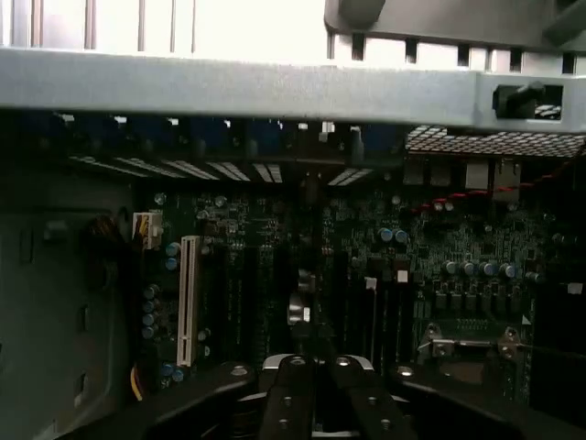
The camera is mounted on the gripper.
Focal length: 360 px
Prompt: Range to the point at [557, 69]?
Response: 11 inches

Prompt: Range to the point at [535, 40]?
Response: 10 inches

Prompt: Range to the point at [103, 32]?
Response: 10 inches

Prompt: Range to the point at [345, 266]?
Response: 10 inches

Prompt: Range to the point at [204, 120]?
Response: 5 inches

